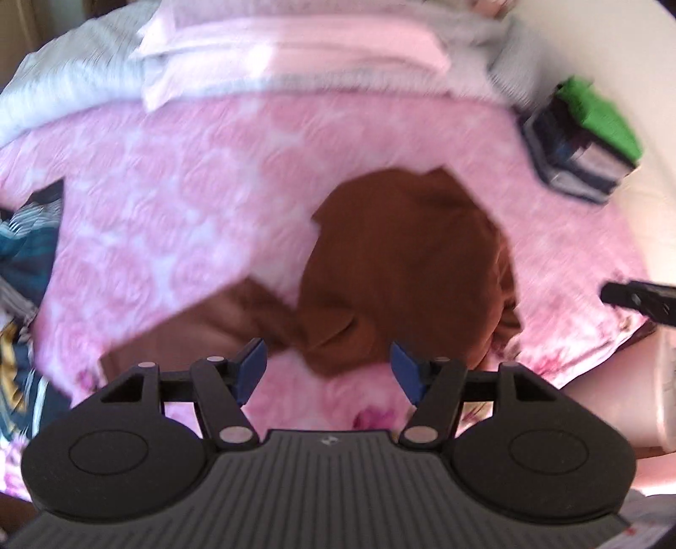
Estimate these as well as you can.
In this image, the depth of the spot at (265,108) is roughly 25 inches.
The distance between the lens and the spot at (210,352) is 16 inches.
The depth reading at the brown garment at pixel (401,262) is 21 inches.
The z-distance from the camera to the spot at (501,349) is 20 inches.
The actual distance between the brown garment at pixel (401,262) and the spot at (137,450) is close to 20 inches.
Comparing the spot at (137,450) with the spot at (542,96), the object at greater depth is the spot at (542,96).
